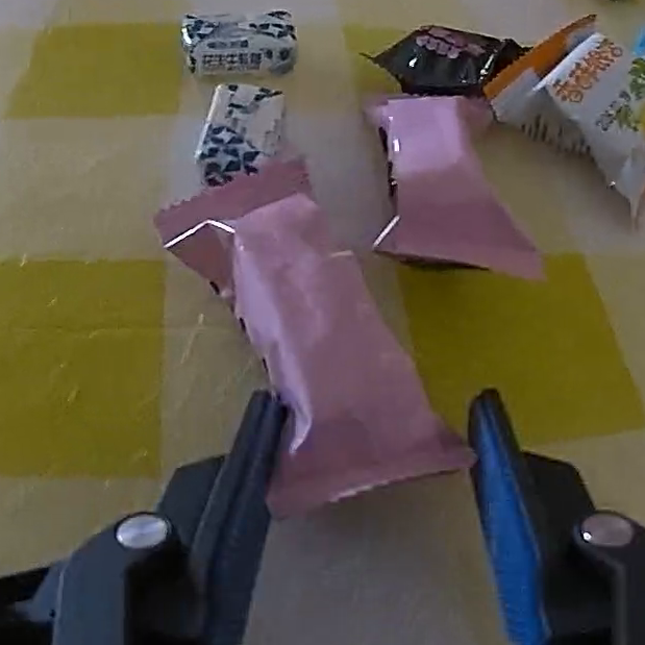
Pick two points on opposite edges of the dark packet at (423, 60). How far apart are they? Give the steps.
Actual size ≈ 4.6 cm
Edge pixels: (372, 60), (513, 60)
Size in the image = 513 - 372 = 141 px
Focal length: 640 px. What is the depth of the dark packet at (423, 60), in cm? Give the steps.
Depth = focal length · actual size / size in the image = 640 · 4.6 / 141 = 20.9 cm
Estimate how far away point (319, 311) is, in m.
0.125
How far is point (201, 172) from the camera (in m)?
0.160
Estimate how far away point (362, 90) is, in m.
0.208
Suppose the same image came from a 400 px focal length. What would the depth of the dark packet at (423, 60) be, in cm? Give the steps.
Depth = focal length · actual size / size in the image = 400 · 4.6 / 141 = 13.0 cm
